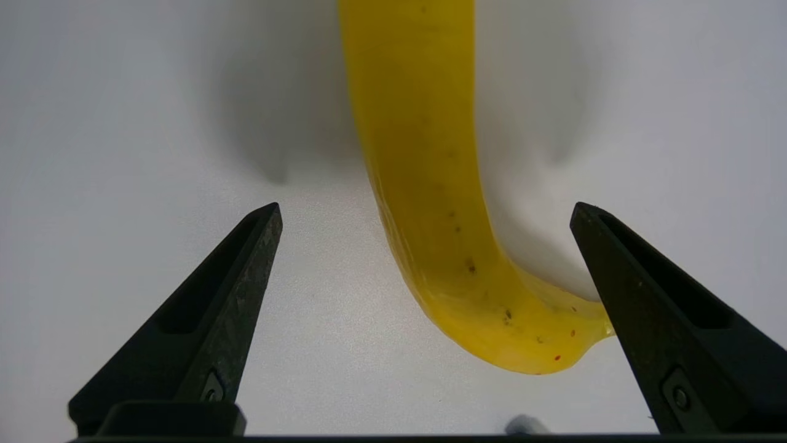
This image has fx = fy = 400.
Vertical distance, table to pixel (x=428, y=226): 4 centimetres
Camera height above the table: 14 centimetres
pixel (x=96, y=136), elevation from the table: 0 centimetres
